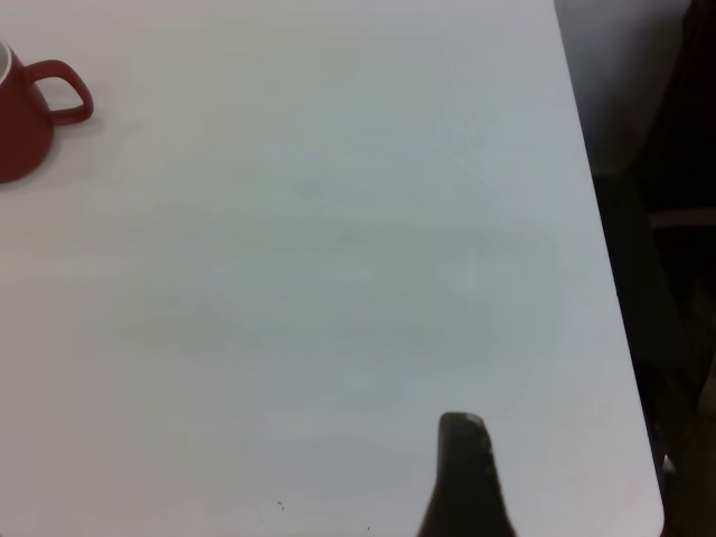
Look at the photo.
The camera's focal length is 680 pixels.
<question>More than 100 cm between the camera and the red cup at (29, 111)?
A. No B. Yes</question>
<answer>A</answer>
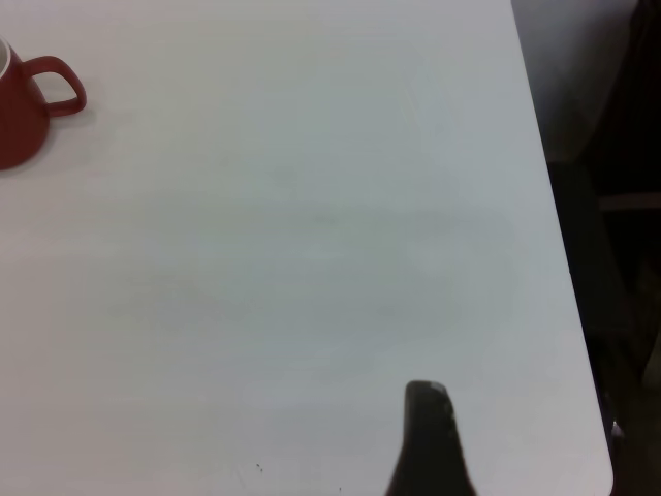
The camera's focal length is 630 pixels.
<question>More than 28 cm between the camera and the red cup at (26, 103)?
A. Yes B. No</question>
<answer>A</answer>
